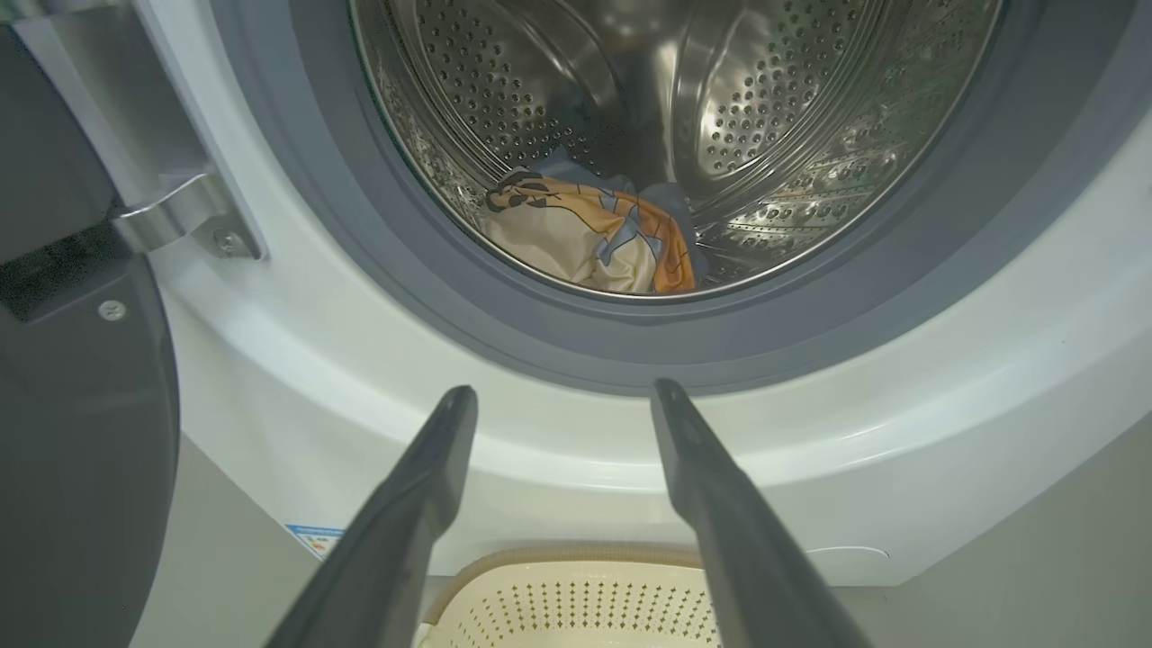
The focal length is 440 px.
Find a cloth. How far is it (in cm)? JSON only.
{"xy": [589, 232], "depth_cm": 38.7}
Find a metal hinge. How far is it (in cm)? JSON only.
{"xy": [193, 212], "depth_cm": 16.3}
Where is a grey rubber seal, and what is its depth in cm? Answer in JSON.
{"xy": [337, 154], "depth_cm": 16.6}
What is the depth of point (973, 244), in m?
0.19
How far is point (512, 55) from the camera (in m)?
0.45
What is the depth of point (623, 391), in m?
0.26
